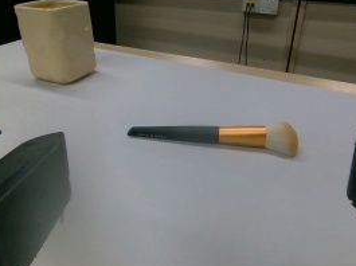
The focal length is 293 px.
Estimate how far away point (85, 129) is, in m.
0.327
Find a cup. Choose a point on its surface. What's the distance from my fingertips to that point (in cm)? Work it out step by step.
Where the fingertips would meet: at (205, 139), depth ~ 11.2 cm
Cup: at (58, 38), depth ~ 39.8 cm
Ahead = object depth - fingertip depth = 39.8 - 11.2 = 28.6 cm
Right of the fingertips ~ -17.8 cm
Down from the fingertips ~ -12.2 cm
Straight-line distance = sqrt(ahead**2 + right**2 + down**2) = sqrt(28.6**2 + (-17.8)**2 + (-12.2)**2) = 35.8 cm
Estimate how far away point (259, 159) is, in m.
0.280
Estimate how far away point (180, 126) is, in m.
0.308
